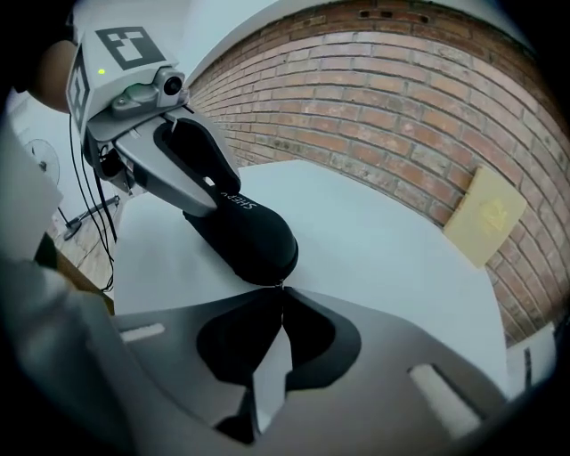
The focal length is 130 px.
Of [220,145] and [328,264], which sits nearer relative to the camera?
[220,145]

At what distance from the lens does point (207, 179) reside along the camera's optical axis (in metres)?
0.298

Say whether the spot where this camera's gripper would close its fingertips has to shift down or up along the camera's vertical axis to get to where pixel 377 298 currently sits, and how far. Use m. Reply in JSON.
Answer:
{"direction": "down", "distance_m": 0.035}

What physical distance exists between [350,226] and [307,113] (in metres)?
0.488

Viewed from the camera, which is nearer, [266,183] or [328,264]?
[328,264]

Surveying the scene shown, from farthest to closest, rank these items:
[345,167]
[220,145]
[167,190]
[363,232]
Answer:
[345,167], [363,232], [220,145], [167,190]

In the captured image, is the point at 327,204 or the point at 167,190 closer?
the point at 167,190

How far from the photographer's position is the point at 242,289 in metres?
0.123

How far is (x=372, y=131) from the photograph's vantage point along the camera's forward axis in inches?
12.79

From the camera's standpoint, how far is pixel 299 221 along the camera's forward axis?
0.220 m

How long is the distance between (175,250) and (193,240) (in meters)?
0.027

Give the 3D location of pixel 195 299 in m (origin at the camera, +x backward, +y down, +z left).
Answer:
(-0.104, 0.073, 0.085)

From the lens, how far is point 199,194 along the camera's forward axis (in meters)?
0.092

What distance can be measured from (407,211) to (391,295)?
1.043 ft

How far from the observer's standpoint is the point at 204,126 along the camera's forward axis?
110 mm

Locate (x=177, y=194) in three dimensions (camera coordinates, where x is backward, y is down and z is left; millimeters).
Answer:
(-82, -21, 78)

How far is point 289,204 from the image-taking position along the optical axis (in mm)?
256

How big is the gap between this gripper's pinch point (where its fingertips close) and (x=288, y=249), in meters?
0.033

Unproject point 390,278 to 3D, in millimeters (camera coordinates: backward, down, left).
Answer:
(-147, 75, -143)

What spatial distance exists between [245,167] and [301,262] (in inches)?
13.45

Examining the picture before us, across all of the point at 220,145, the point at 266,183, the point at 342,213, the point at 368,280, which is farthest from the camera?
the point at 266,183

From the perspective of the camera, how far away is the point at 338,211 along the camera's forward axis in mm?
258

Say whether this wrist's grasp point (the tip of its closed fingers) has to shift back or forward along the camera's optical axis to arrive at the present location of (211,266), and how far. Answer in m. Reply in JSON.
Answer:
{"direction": "forward", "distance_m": 0.029}

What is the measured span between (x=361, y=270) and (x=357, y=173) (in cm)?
38.1

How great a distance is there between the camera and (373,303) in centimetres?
12.2

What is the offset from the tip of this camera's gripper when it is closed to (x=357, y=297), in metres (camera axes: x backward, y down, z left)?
(-0.021, 0.029, -0.088)

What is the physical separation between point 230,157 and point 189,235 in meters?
0.119
